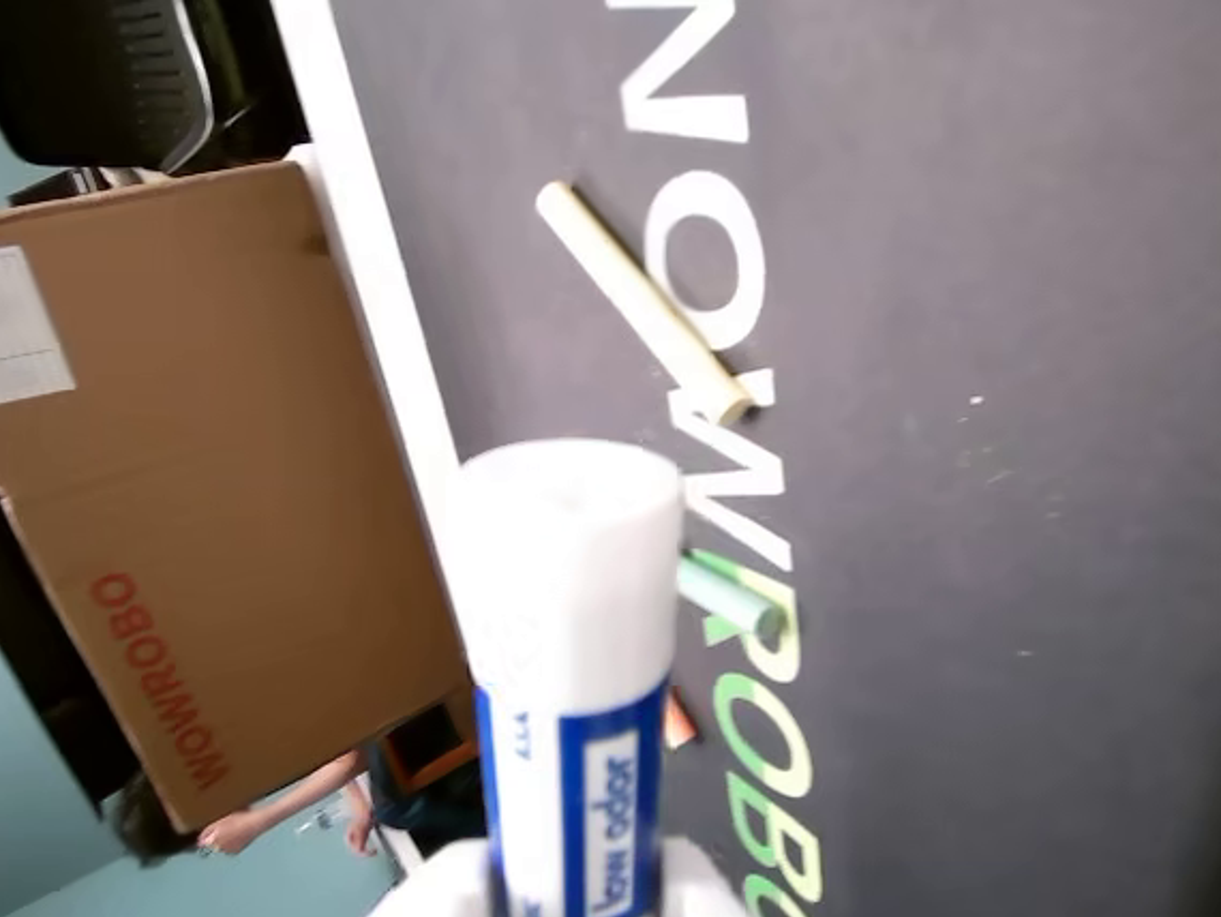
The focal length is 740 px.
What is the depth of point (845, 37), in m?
0.12
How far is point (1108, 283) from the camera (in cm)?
10.3
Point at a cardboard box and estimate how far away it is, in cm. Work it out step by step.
Location: (159, 472)
Endpoints: (94, 193), (280, 784)
Apparent size = √((280 − 94)² + (784 − 193)²) = 620 px
Actual size ≈ 39.9 cm
Distance from the camera = focal length × actual size / apparent size = 740 × 39.9 / 620 = 47.6 cm
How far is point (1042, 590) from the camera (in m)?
0.13
